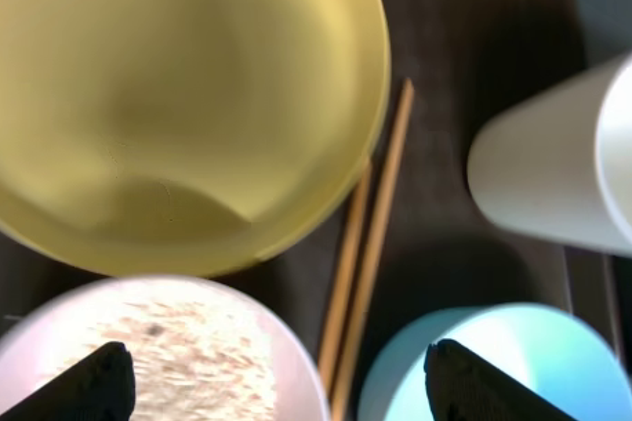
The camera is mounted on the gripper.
What movement along the gripper's own three axes takes its tips to the cup at (591, 169)? Use a full sentence.
=> I can touch the cup at (591, 169) with my fingertips by moving 3.8 inches to the right, 0.9 inches up and 2.2 inches forward.
Relative to my fingertips, how far to the side is the chopstick at (342, 385)? Use a full sentence.
=> To be in line with the chopstick at (342, 385), the fingertips should slide 1.2 inches to the right.
How far should I advance the hand so its fingertips are level with the chopstick at (342, 385)? Use a full sentence.
=> The along-axis distance from the fingertips to the chopstick at (342, 385) works out to 3.0 inches.
